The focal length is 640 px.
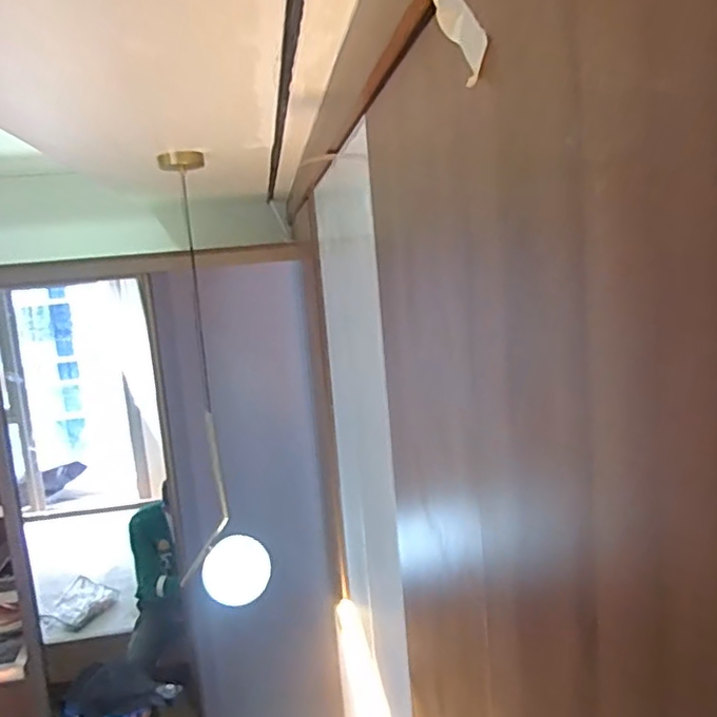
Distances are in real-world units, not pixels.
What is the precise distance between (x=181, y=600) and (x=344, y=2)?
8.011ft

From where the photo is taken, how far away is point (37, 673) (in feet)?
7.250

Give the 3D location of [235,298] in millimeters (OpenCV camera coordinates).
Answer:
(-476, -231, 2470)

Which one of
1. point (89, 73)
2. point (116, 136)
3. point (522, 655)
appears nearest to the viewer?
point (522, 655)

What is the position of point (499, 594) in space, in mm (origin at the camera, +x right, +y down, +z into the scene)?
(174, 292, 789)

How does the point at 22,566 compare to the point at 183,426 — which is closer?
the point at 22,566

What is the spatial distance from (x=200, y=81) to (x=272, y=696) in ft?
7.364

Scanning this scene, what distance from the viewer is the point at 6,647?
84.78 inches

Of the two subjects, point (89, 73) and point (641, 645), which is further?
point (89, 73)

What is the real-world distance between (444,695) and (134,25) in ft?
5.110

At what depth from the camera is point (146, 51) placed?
160.4cm

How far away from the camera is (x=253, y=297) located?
2499 millimetres

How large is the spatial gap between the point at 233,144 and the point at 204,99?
16.4cm

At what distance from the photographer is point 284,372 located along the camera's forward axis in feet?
8.657

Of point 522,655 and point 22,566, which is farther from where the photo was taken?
point 22,566

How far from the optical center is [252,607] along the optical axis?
8.636 ft

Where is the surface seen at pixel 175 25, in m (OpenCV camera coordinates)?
(-0.449, -0.817, 1.565)

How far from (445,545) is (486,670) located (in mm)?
153

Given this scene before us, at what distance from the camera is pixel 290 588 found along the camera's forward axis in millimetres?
2658

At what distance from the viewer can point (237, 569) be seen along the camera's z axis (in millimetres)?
1481

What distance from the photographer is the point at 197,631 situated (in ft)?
8.378

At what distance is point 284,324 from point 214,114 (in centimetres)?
94.0

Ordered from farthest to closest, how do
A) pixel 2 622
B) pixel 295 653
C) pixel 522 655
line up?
pixel 295 653 > pixel 2 622 > pixel 522 655
